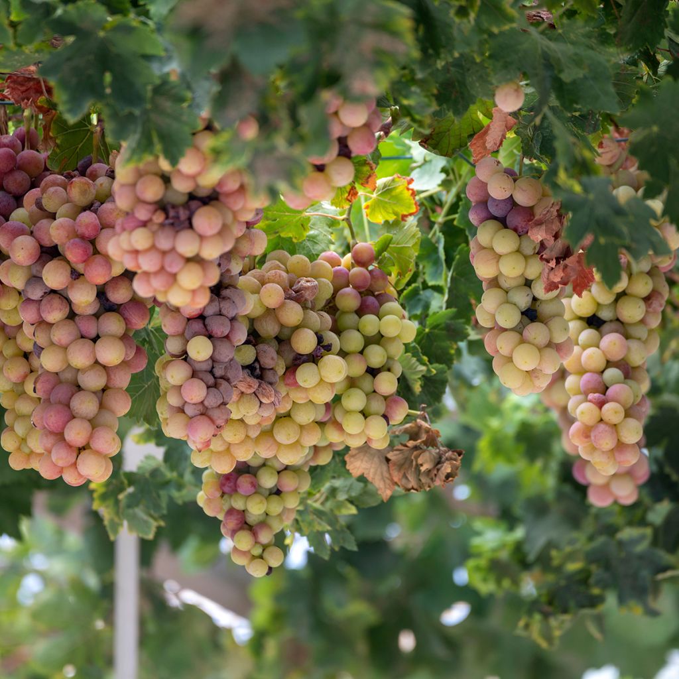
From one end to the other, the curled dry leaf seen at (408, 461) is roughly 99 millimeters.
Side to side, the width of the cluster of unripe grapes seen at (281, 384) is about 208 millimeters.
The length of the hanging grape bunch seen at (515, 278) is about 193 millimeters.
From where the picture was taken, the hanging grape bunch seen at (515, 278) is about 1148 millimeters away.
